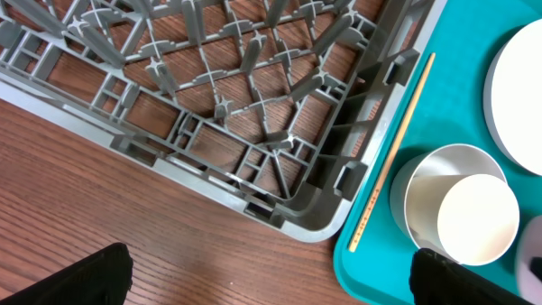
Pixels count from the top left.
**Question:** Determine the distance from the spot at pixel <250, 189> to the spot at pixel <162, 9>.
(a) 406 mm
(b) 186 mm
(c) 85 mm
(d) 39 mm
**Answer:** b

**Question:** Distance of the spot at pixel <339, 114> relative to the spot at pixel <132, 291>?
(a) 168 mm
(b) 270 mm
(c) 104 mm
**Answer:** b

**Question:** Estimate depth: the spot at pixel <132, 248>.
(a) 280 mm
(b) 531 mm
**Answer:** a

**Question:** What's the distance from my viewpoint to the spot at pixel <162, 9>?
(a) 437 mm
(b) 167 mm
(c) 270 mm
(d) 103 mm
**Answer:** c

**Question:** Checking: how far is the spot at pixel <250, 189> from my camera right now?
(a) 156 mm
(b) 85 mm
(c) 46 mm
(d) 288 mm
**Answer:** d

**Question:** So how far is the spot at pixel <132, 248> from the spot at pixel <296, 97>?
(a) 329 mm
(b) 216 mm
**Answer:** b

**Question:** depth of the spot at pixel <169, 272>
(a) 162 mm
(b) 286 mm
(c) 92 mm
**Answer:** b

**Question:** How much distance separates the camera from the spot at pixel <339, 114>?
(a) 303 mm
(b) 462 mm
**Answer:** a

